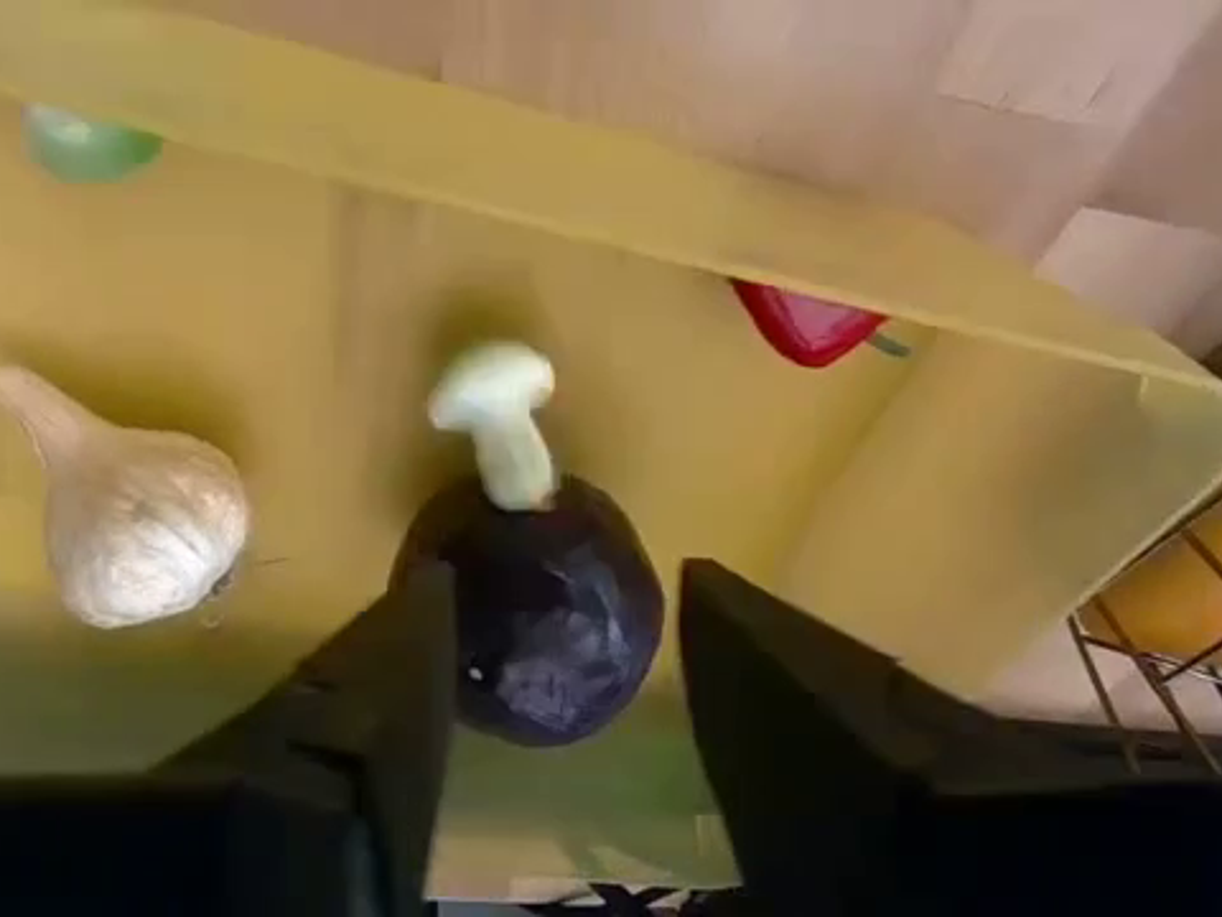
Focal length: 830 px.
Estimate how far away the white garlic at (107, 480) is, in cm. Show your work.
True size ≈ 4.1 cm
Edges: (45, 507), (207, 440)
Size in the image = √((207 - 45)² + (507 - 440)²) = 175 px
Depth = focal length · true size / size in the image = 830 · 4.1 / 175 = 19.4 cm
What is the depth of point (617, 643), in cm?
20.4
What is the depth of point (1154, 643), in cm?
21.1
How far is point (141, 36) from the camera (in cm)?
13.6
